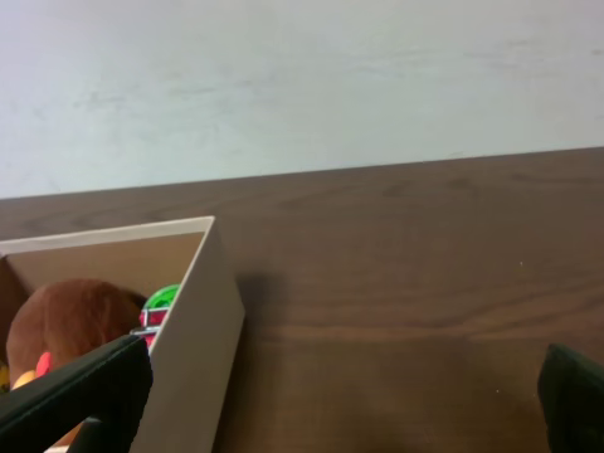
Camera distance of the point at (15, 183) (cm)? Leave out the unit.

71.4

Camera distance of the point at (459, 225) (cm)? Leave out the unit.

43.0

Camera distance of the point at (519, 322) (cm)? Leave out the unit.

30.3

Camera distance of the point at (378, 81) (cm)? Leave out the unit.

52.9

